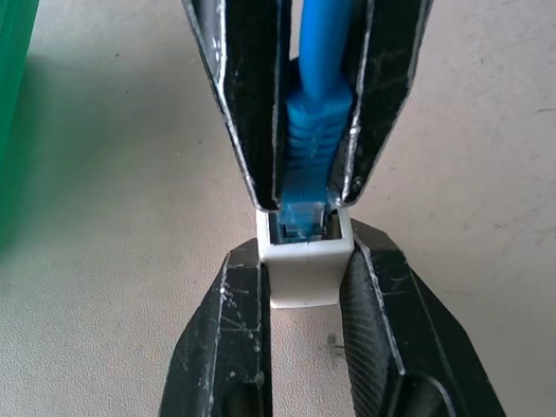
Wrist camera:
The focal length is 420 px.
Q: How far is the white coupler located at 301,264 from where the picture was taken? I need it in centimeters. Roughly is fine. Say it as you would aloud.
A: eight centimetres
Q: farther from camera: the spot at pixel 10,140 or the spot at pixel 263,195?
A: the spot at pixel 10,140
Q: So how far away from us is the spot at pixel 490,4 in this picture? I need it in centimeters. Roughly is fine. Say it as you would aloud.
A: fifteen centimetres
Q: What's the distance to the spot at pixel 466,95 from the camera position? I need it in centimeters. Roughly is fine. Say it as you would aloud.
A: thirteen centimetres
Q: The spot at pixel 305,265 — depth? I need it in centimeters. Roughly is fine. Say it as you would aloud.
A: nine centimetres
Q: From the camera, how far is the spot at pixel 167,296? I need it in centimeters. Roughly is fine. Say it as you would aloud.
A: ten centimetres
Q: Give the depth of the spot at pixel 195,278 relative to the camera. I need it in centimeters. Roughly is fine. Say it as you would aloud.
A: eleven centimetres
